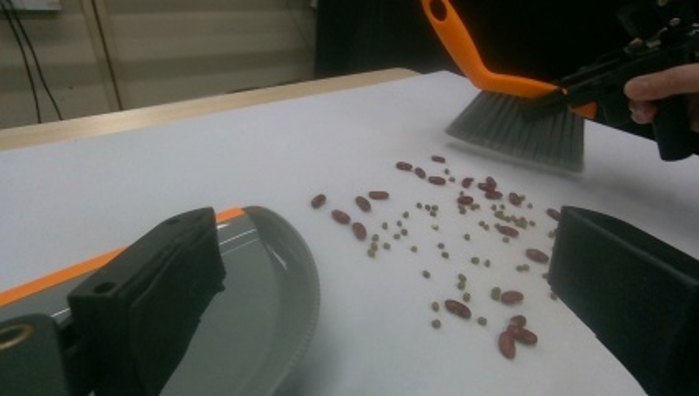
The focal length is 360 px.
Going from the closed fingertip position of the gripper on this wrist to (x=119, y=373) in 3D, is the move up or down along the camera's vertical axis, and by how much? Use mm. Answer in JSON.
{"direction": "down", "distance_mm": 21}

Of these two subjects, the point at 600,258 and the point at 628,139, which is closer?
the point at 600,258

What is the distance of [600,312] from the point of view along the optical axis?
0.076m

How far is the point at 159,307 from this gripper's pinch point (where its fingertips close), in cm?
6.7

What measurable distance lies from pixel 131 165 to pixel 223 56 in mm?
1363

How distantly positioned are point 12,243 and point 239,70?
1.504m

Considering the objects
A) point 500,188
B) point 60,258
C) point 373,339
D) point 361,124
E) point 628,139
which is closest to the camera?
point 373,339

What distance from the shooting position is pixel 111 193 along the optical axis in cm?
27.1

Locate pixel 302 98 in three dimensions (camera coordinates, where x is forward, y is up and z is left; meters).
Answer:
(0.479, 0.134, 0.063)

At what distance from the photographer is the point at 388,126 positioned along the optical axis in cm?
43.9

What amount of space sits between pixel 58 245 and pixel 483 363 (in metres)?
0.266

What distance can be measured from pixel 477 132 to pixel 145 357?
1.297 ft

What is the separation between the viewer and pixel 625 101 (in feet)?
1.014

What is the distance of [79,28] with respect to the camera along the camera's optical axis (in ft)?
3.683

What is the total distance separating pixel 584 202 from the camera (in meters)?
0.342

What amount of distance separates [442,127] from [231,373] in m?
0.378

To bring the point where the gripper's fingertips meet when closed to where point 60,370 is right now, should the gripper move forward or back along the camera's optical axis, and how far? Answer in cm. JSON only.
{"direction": "back", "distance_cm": 6.5}

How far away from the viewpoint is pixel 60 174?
0.283m

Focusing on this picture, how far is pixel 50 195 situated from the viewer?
10.31 inches

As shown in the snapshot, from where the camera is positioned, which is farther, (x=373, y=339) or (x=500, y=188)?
(x=500, y=188)

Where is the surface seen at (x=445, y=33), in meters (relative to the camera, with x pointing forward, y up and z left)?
(0.353, 0.163, -0.095)

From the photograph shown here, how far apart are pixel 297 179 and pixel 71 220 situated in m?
0.166

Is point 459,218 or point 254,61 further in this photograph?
point 254,61

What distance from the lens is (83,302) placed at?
54 millimetres

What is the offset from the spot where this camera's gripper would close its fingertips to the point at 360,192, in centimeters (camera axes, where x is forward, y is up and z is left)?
(19.9, 1.3, 0.1)

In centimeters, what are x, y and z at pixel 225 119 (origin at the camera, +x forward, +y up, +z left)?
(39.7, 8.8, 13.9)

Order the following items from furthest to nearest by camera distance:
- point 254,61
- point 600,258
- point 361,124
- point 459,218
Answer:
point 254,61 > point 361,124 > point 459,218 > point 600,258
